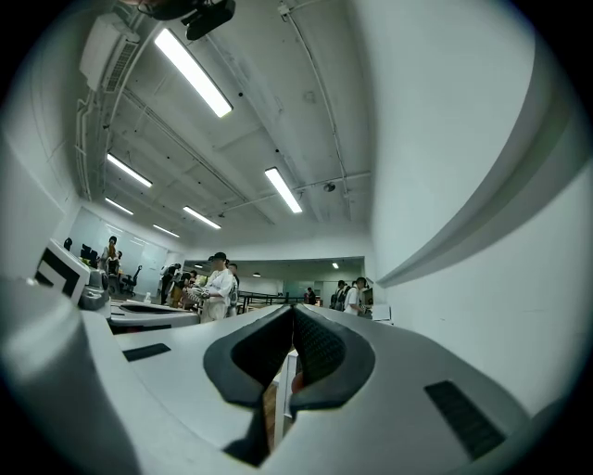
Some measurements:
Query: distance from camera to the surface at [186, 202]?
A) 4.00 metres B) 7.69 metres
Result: A
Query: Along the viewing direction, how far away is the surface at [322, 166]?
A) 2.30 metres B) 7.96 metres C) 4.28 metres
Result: A
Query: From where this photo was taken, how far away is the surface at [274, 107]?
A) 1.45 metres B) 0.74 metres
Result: A
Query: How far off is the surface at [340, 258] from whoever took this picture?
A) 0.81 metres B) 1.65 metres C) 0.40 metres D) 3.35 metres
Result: D
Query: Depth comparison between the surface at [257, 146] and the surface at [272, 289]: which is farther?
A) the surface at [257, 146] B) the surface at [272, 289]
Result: B
